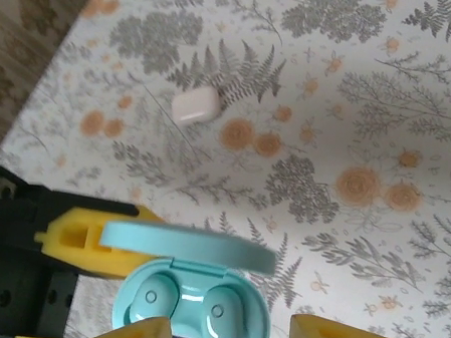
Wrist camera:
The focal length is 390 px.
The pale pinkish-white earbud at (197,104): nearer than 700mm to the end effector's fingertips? Yes
